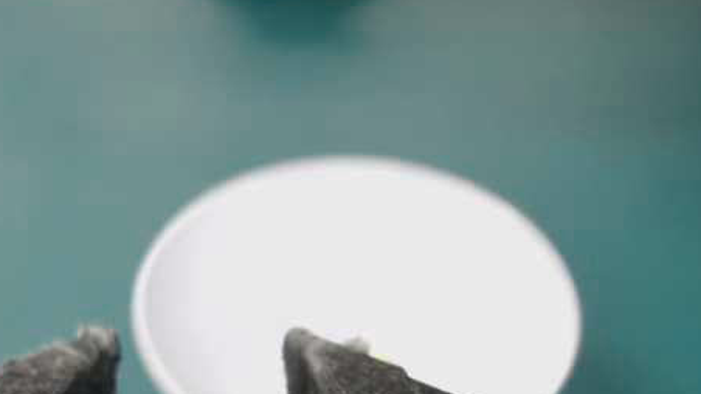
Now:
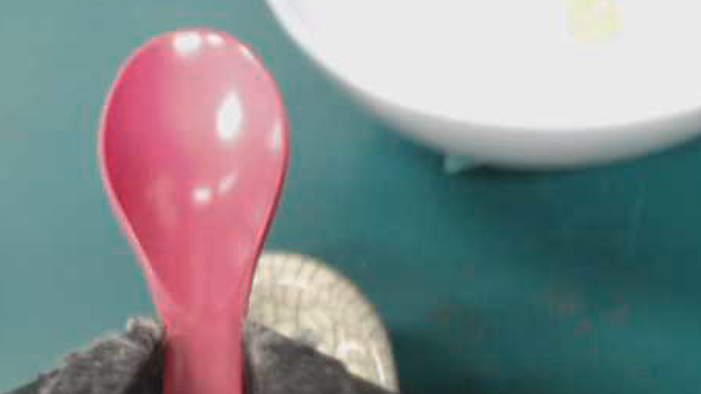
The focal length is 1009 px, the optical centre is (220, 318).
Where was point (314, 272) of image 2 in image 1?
out of view
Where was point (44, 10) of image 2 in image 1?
out of view
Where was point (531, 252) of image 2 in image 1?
out of view
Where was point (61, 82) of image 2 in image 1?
out of view
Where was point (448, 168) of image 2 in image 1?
out of view
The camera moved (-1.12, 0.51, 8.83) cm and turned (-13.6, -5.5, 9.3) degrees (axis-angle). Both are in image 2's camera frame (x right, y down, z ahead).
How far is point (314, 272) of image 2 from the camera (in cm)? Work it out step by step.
Match in image 1: out of view, so can't triangulate
Estimated depth ≈ 25.6 cm
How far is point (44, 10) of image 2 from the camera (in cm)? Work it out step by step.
Match in image 1: out of view, so can't triangulate
Estimated depth ≈ 37.2 cm
